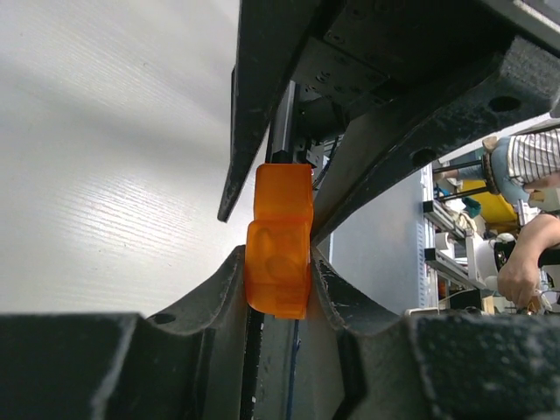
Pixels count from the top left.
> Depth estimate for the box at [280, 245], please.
12.7 centimeters
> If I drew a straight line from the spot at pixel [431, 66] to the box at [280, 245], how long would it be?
8.1 centimeters
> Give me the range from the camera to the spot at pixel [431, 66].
11.5 centimeters
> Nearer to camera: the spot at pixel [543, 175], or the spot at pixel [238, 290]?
the spot at pixel [238, 290]
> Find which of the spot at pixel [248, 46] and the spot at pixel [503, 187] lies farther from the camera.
the spot at pixel [503, 187]
